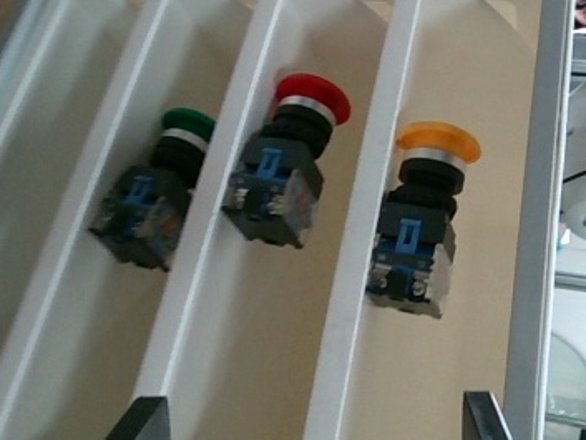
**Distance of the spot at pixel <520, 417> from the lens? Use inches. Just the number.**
7.6

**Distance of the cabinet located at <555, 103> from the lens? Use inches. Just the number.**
8.9

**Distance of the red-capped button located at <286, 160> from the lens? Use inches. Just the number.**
11.0

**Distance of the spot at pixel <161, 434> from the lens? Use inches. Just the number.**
6.2

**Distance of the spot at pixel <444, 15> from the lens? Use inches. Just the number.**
11.1

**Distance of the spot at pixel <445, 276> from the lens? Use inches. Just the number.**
10.0

